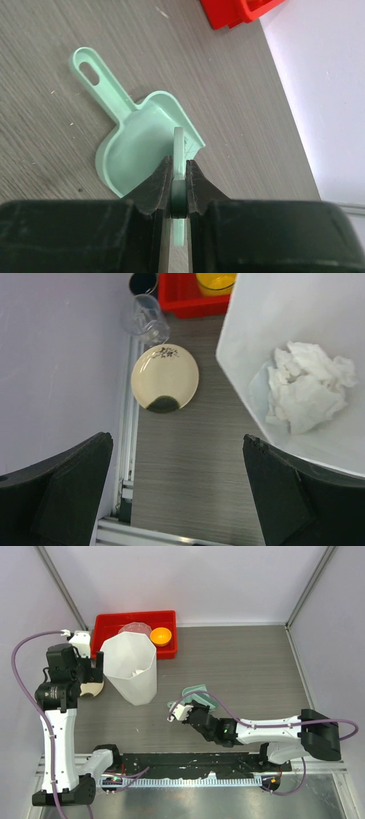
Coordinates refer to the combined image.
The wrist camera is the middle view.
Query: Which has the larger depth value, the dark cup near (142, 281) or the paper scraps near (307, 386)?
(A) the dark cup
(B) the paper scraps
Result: A
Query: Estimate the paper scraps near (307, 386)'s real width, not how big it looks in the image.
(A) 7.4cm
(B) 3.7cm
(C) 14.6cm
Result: C
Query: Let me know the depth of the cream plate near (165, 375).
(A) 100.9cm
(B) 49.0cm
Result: B
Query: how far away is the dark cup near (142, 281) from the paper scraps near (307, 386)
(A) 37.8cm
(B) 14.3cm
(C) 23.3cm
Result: A
